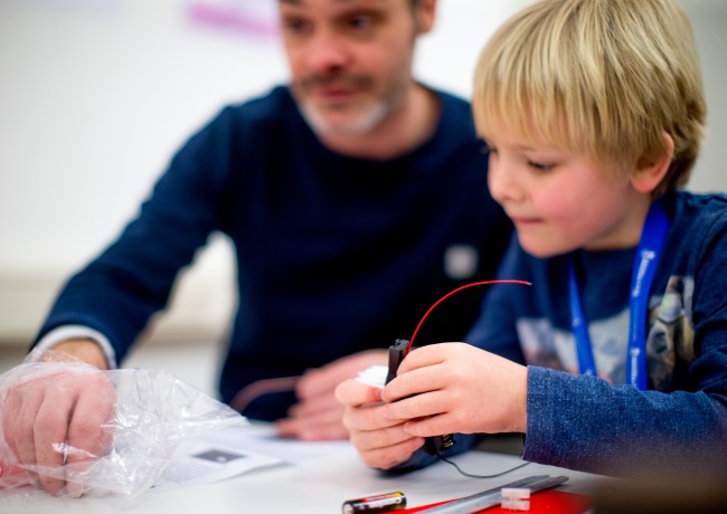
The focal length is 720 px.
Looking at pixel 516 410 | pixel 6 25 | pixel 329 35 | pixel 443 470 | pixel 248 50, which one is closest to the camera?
pixel 516 410

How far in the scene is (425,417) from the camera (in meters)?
0.69

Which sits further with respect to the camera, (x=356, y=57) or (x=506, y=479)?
(x=356, y=57)

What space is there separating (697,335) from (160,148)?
1.65 metres

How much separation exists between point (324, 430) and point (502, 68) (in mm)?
553

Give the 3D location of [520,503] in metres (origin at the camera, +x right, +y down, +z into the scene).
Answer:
(0.14, 0.22, 0.64)

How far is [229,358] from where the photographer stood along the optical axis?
1.41 m

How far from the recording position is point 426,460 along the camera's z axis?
32.6 inches

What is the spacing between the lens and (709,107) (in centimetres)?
83

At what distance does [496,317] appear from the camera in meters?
0.97

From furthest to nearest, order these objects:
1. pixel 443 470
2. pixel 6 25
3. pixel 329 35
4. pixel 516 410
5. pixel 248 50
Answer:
pixel 248 50, pixel 6 25, pixel 329 35, pixel 443 470, pixel 516 410

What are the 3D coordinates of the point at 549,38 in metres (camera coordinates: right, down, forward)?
(0.21, -0.25, 0.81)

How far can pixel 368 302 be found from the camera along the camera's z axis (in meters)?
1.29

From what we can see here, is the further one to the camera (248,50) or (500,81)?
(248,50)

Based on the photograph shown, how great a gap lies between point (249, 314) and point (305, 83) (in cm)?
45

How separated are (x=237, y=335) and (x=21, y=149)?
89 centimetres

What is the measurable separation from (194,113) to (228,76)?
0.51 feet

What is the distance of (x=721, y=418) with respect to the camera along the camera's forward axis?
65 centimetres

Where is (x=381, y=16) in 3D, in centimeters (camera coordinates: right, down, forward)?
(3, -42, 124)

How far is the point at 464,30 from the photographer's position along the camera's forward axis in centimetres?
220

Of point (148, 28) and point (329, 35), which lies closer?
point (329, 35)

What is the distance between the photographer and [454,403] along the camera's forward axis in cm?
65

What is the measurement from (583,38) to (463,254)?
549 mm
